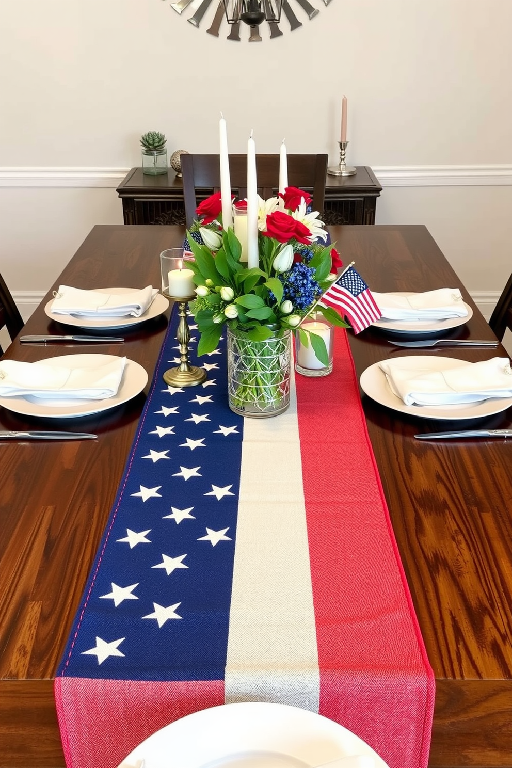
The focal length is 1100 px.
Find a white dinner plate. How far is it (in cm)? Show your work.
Position in the image: (110, 322)
Opposite edges: (50, 319), (167, 306)
Apparent span = √((167 - 50)² + (319 - 306)²) = 118 px
True span ≈ 25.1 cm
Depth = focal length · true span / apparent span = 1100 · 25.1 / 118 = 234.0 cm
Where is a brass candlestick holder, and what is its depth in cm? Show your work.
Position in the image: (184, 339)
Opposite edges: (181, 297), (185, 385)
Apparent span = √((185 - 181)² + (385 - 297)²) = 88 px
True span ≈ 17.2 cm
Depth = focal length · true span / apparent span = 1100 · 17.2 / 88 = 215.0 cm
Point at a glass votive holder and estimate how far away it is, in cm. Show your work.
Position in the image: (308, 352)
Opposite edges: (309, 376), (319, 312)
Apparent span = √((319 - 309)² + (376 - 312)²) = 65 px
True span ≈ 12.6 cm
Depth = focal length · true span / apparent span = 1100 · 12.6 / 65 = 213.2 cm
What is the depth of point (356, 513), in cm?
175.6
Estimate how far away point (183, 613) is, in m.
1.593
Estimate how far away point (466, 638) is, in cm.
155.7
